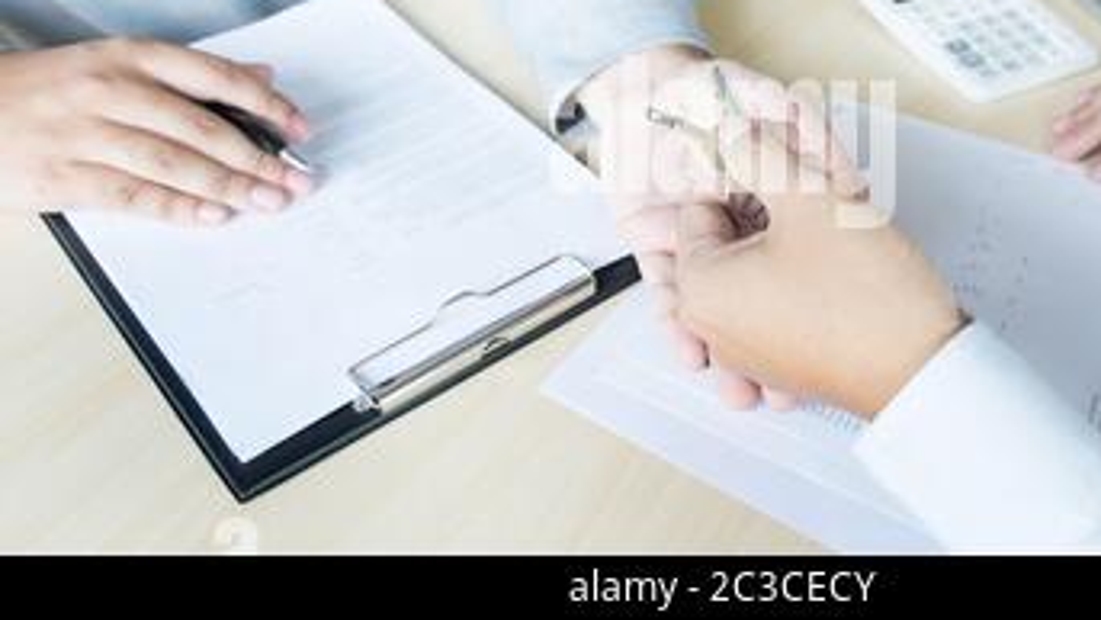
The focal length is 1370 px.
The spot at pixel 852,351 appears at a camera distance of 21 inches.
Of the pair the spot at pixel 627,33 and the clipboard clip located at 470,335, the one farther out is the spot at pixel 627,33.
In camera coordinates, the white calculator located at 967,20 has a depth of 31 inches.
